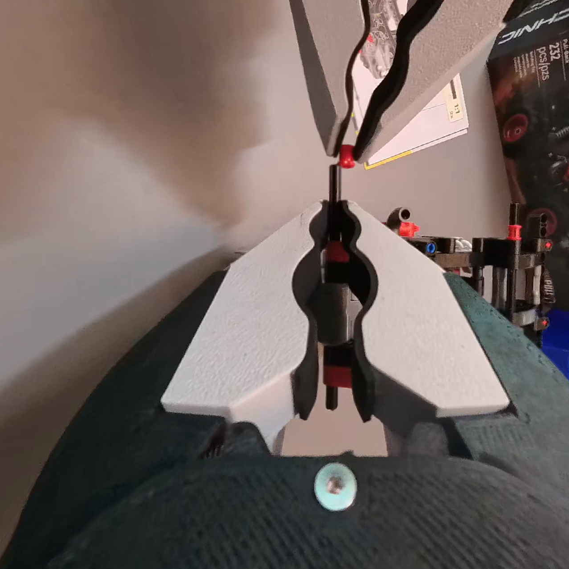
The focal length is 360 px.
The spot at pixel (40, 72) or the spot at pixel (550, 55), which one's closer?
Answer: the spot at pixel (40, 72)
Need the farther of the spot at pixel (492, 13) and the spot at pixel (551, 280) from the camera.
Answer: the spot at pixel (551, 280)
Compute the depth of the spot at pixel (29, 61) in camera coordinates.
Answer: 15.1 cm
